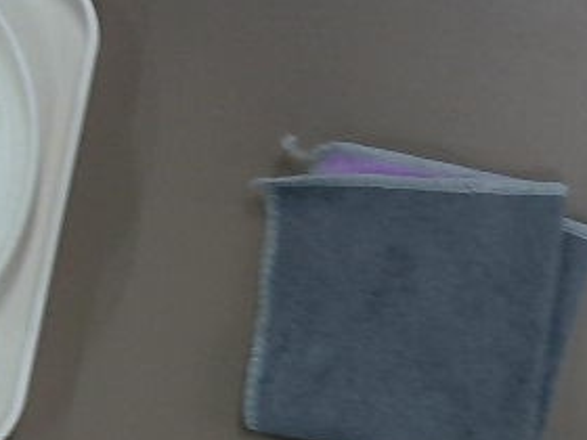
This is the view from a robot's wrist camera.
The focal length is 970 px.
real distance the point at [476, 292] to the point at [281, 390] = 0.092 m
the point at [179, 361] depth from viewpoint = 0.418 m
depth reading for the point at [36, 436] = 0.421 m
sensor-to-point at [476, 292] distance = 0.399 m
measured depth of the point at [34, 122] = 0.425 m
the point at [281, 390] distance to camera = 0.408 m
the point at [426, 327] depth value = 0.401 m
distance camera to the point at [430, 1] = 0.423 m
